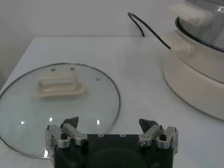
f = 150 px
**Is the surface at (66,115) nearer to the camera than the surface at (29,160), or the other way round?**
The surface at (29,160).

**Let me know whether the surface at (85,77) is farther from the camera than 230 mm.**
Yep.

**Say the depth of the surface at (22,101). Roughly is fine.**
325 mm.

